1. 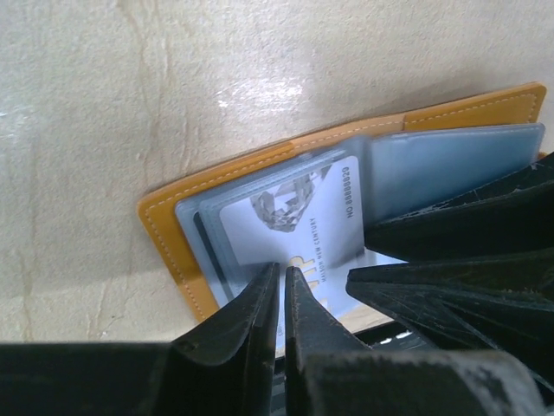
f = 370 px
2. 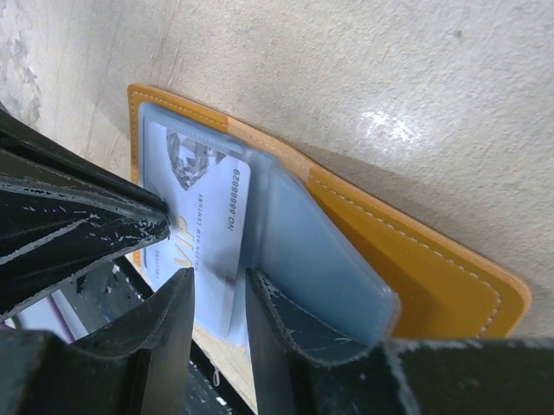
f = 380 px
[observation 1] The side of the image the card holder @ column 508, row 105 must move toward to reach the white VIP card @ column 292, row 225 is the left.
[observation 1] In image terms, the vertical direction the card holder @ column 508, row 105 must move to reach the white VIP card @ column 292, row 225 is down.
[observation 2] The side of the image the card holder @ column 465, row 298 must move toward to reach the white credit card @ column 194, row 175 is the left.
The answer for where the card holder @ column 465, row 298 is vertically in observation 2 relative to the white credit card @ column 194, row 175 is down.
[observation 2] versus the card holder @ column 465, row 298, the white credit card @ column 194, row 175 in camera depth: farther
